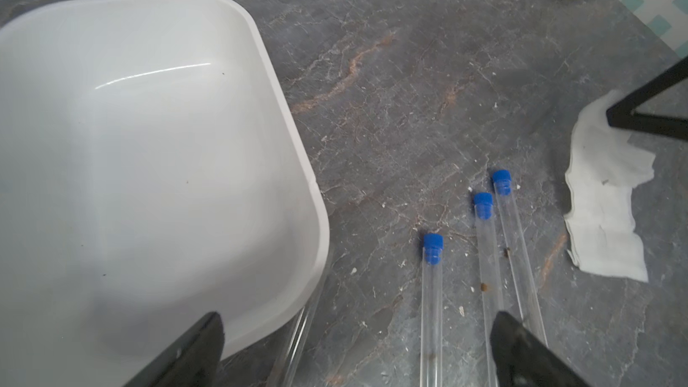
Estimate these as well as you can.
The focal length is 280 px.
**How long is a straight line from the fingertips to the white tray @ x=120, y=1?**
I estimate 25.9 centimetres.

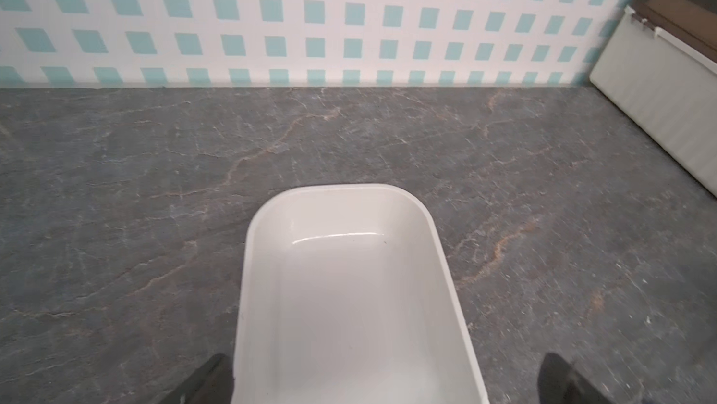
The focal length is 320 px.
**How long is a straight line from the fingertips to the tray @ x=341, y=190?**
I estimate 21.9 centimetres.

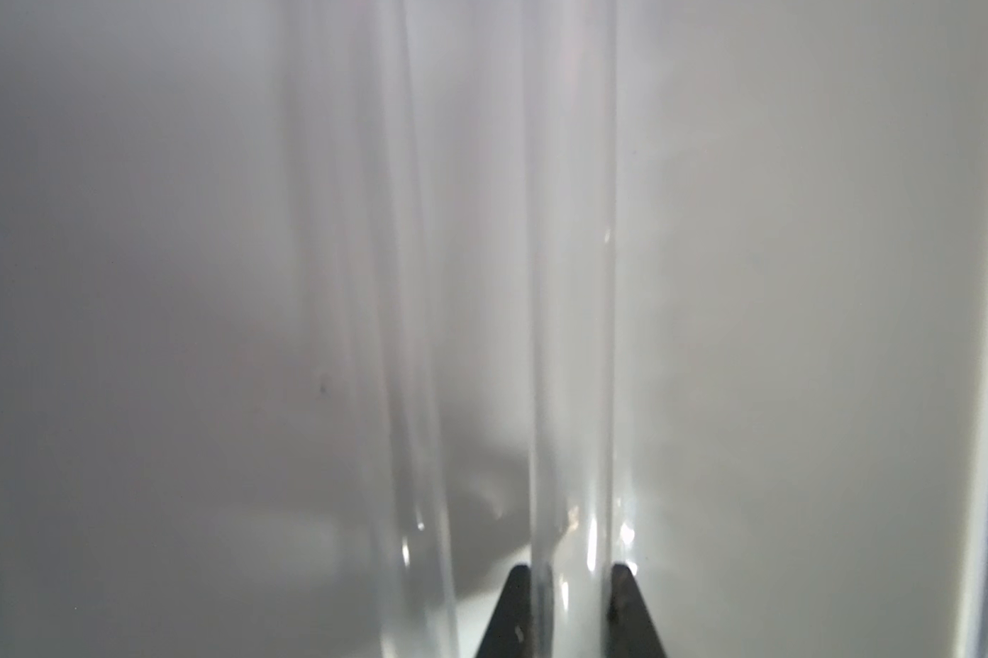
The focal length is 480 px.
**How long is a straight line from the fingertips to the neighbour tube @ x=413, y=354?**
I estimate 5.4 centimetres.

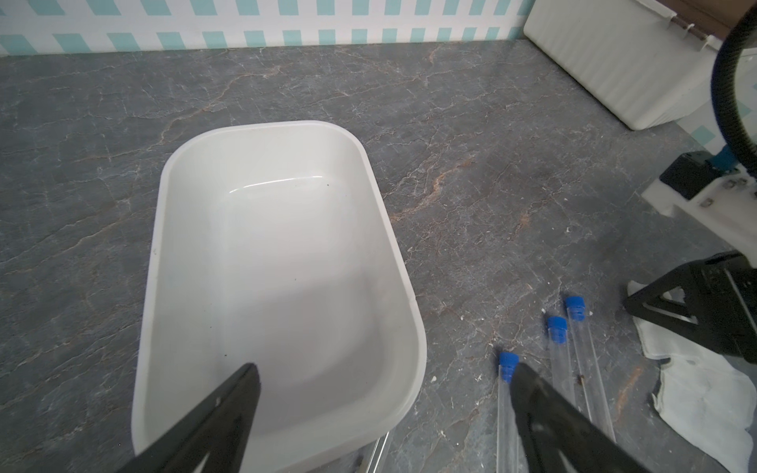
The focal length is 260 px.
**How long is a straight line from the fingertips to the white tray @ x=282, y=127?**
I estimate 22.1 centimetres.

